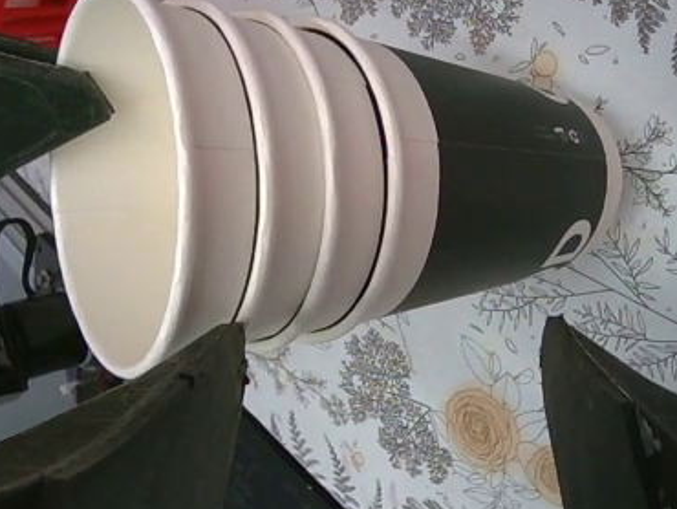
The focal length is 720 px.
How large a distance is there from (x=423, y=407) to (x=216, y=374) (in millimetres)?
240

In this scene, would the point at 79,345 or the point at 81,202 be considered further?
the point at 79,345

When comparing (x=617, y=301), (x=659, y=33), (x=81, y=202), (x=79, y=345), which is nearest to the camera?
(x=81, y=202)

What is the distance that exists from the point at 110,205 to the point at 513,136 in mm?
111

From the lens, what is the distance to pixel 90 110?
0.192m

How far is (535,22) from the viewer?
0.269m

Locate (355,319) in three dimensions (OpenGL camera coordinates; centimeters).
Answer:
(0.4, -1.6, -17.4)

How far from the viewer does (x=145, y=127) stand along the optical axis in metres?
0.195

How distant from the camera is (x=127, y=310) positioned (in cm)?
18.4

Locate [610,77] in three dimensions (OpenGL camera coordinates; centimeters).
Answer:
(9.9, 6.4, -25.2)

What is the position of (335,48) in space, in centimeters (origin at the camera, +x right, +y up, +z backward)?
(0.0, 4.8, -16.8)

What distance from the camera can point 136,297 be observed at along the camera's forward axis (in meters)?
0.186

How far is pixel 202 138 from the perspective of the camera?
133 mm

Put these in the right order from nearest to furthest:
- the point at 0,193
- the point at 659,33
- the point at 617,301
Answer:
1. the point at 659,33
2. the point at 617,301
3. the point at 0,193

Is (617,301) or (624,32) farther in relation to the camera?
(617,301)

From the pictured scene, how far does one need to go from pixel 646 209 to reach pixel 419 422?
0.161m

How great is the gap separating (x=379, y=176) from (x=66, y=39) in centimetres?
8.9

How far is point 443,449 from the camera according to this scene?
34.7 centimetres

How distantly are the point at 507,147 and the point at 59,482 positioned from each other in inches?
5.80

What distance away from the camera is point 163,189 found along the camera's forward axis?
19.7 centimetres

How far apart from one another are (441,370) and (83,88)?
8.34 inches

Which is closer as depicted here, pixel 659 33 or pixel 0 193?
pixel 659 33

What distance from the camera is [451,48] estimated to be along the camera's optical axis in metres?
0.300
